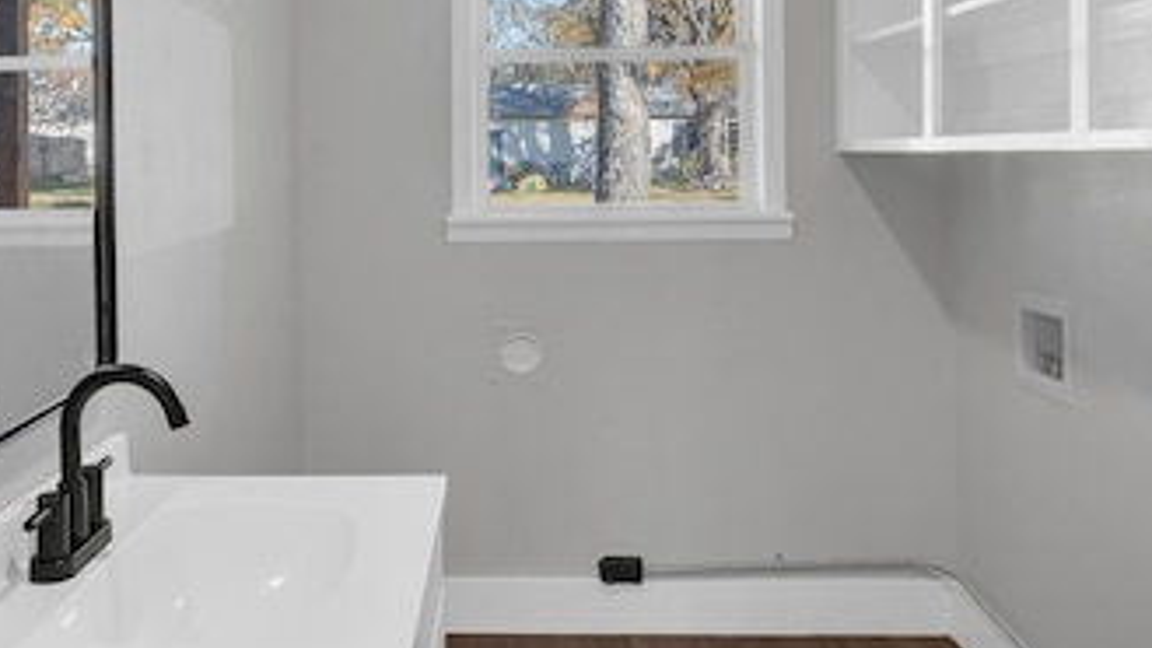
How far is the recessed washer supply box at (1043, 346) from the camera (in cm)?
262.7
